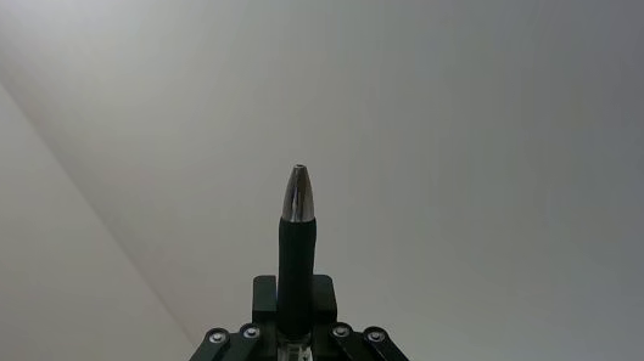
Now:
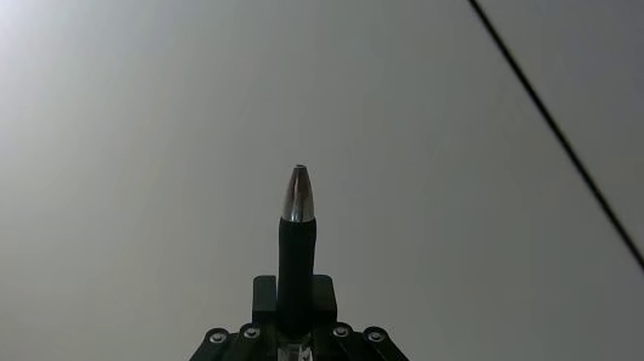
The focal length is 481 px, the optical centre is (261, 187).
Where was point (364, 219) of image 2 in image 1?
[561, 0]
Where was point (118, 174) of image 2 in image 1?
[225, 0]
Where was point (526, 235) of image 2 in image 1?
out of view
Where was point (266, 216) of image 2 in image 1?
[414, 21]
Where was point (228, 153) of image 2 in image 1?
out of view
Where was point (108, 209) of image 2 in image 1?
[219, 45]
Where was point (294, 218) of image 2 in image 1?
moved
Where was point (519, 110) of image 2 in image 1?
out of view
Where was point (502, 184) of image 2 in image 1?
out of view
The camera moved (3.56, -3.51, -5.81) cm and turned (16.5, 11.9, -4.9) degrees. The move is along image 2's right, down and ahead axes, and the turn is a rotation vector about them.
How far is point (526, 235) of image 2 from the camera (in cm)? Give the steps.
Same point in image 1: out of view, so can't triangulate
Estimated depth ≈ 32.9 cm
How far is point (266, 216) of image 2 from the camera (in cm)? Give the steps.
Same point in image 1: (414, 21)
Lens distortion: small
With the camera's turn undone = (414, 21) rotated by (-16.5, -11.9, 4.9) degrees = (311, 178)
Parallax in x = 311 − 266 = 45 px
Pixels from centre = 311 − 261 = 50 px
Depth = (focal length × move right − pixels from centre × move ahead) ÷ parallax = (481 × 3.56 − 50 × (-5.81)) ÷ 45 = (1712.36 − (-290.5)) ÷ 45 = 2002.86 ÷ 45 = 44.5 cm
